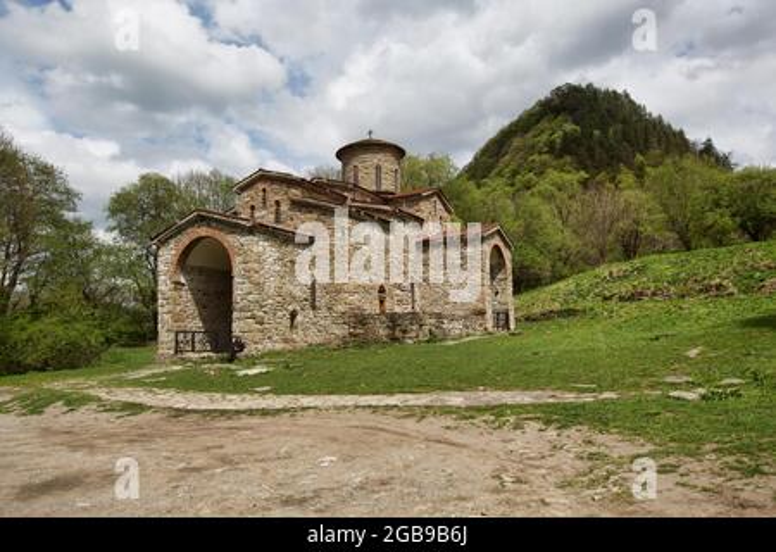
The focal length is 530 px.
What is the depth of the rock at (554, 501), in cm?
428.9
